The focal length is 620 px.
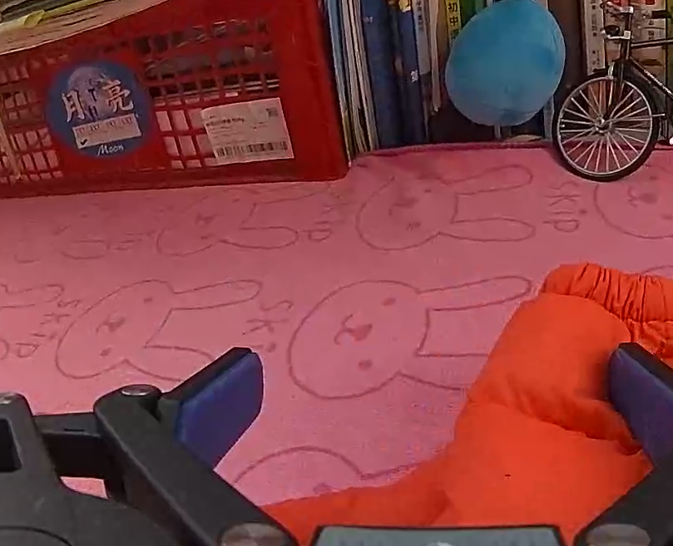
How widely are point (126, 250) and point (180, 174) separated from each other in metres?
0.09

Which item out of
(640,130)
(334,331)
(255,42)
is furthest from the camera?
(255,42)

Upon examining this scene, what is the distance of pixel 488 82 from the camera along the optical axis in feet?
1.04

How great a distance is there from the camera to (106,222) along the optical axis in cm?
40.7

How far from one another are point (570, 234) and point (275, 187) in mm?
191

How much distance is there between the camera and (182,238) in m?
0.37

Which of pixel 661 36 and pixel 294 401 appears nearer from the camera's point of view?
pixel 294 401

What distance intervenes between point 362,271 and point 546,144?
146mm

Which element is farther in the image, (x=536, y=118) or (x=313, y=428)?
(x=536, y=118)

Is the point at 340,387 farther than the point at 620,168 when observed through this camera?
No

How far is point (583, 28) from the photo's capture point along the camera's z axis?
13.42 inches

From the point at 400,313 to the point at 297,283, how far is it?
0.194ft

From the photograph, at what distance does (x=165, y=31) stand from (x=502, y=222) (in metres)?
0.24

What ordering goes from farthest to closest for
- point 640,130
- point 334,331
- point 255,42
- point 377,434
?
1. point 255,42
2. point 640,130
3. point 334,331
4. point 377,434

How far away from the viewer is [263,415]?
0.23 meters

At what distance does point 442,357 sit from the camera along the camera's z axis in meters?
0.24

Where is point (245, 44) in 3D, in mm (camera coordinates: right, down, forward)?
(-58, -137, 359)

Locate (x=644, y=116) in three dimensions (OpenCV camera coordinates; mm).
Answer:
(172, -87, 311)

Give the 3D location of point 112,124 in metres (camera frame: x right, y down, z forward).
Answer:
(-0.166, -0.103, 0.424)

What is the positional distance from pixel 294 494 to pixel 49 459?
0.13m

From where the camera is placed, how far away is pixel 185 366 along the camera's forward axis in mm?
266

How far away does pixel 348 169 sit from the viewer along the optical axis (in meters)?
0.39

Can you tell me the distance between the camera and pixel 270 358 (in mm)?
261
